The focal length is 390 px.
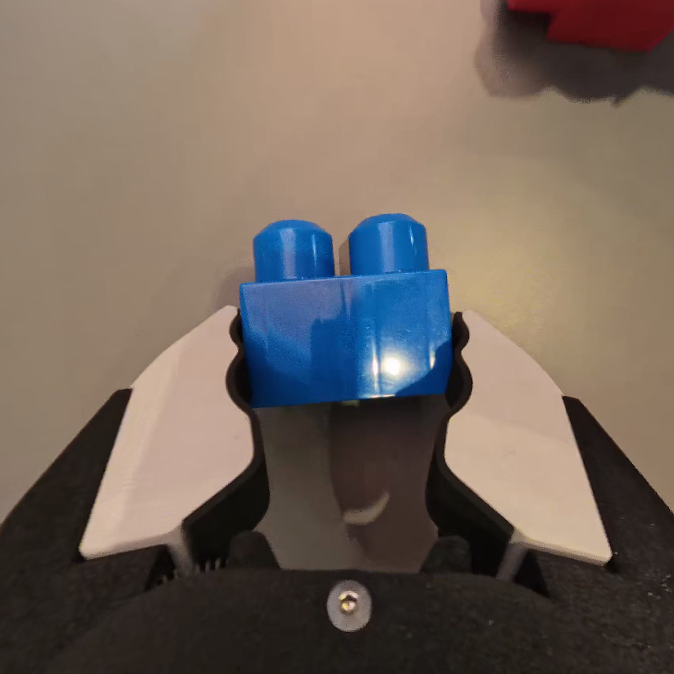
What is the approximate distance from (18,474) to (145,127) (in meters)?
0.17

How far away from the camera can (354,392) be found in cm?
11.6

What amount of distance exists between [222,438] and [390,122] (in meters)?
0.13

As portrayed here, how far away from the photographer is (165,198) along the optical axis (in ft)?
0.54

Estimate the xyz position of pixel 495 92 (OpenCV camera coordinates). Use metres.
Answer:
(0.060, -0.093, 0.145)

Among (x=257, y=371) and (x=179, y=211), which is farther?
(x=179, y=211)

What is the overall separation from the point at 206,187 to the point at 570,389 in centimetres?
16.9

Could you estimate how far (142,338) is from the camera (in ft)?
0.56

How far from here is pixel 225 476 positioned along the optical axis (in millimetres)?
71

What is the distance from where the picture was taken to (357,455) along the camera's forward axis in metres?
0.16

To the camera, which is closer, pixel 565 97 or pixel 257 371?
pixel 257 371

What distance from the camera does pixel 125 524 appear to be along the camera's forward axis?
0.06 m

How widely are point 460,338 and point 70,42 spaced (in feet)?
0.64

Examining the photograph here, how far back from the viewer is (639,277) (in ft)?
0.47

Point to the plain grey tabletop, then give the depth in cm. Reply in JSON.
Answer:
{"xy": [92, 172], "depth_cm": 16.7}

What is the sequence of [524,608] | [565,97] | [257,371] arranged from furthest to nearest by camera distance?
[565,97], [257,371], [524,608]

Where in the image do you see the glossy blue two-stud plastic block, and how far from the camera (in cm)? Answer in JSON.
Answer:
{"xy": [344, 342], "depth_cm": 11.5}

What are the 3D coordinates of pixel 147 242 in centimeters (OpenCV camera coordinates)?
(-8.0, -4.0, 16.7)

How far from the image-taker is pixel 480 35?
0.14m
